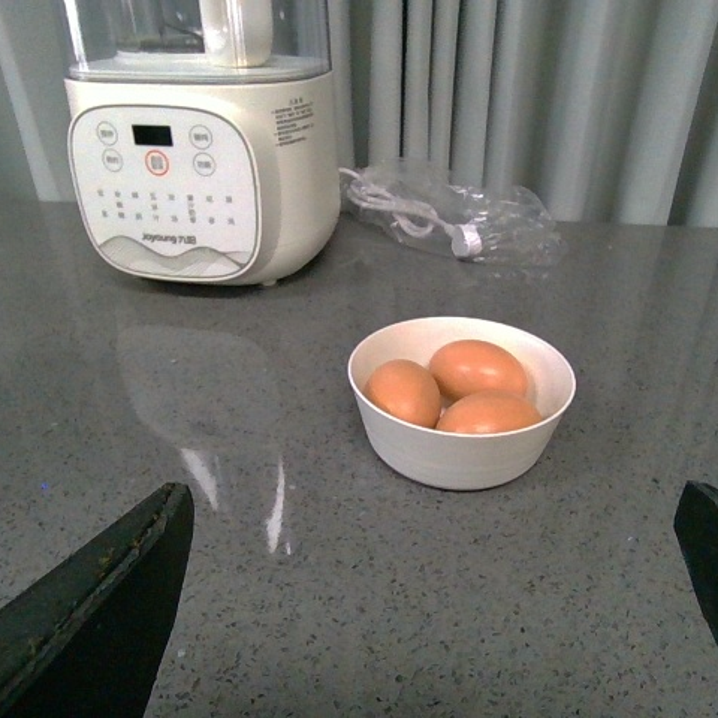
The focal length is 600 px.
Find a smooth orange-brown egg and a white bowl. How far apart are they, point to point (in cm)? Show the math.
Smooth orange-brown egg: pixel (465, 367), depth ≈ 33.4 cm
White bowl: pixel (461, 462), depth ≈ 27.8 cm
Gap across the image ≈ 4.6 cm
Depth gap = 33.4 - 27.8 = 5.6 cm
Total distance = sqrt(gap across the image^2 + depth gap^2) = sqrt(4.6^2 + 5.6^2) = 7.2 cm
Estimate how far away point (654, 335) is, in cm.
45.1
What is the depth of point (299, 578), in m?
0.254
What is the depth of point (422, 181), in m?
0.631
